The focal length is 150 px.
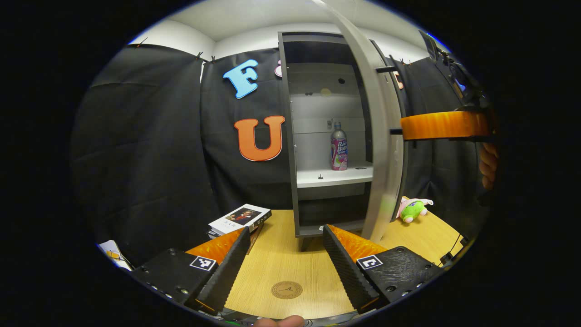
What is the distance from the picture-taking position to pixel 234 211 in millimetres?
619

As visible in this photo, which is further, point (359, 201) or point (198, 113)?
point (198, 113)

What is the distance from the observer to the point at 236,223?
0.514 m

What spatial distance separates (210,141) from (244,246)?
878 mm

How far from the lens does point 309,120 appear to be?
615mm

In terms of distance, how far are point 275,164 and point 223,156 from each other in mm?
334

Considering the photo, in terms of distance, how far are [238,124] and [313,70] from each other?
0.556 m

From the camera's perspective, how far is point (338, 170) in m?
0.511

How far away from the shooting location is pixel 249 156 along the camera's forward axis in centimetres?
83.8

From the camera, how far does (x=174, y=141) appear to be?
620 millimetres

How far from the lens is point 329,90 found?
1.923 feet

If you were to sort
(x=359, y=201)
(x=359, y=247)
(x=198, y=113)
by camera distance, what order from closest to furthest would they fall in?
(x=359, y=247) → (x=359, y=201) → (x=198, y=113)

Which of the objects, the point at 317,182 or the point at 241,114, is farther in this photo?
the point at 241,114

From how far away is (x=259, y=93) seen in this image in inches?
31.15

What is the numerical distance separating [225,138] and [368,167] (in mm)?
797

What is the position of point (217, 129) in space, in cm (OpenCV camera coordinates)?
(-44.7, -25.8, 81.4)

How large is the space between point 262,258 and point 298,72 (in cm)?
92.8

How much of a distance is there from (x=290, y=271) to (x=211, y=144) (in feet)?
2.886

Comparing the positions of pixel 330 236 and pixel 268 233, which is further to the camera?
pixel 268 233

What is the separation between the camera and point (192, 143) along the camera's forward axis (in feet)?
2.405

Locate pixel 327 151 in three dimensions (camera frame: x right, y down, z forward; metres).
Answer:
(0.177, -0.073, 0.636)

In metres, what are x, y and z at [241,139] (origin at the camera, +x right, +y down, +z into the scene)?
(-0.283, -0.174, 0.827)

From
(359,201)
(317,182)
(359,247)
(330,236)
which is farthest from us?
(359,201)
